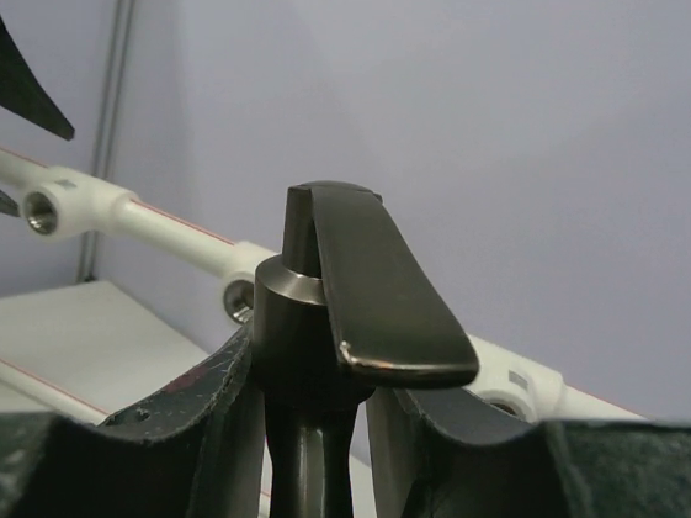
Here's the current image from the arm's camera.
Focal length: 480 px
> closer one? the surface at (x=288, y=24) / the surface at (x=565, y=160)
the surface at (x=565, y=160)
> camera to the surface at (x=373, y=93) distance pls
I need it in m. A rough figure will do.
0.67 m
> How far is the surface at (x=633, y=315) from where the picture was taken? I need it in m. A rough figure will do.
0.56 m
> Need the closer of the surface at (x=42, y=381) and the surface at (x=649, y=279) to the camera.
the surface at (x=649, y=279)
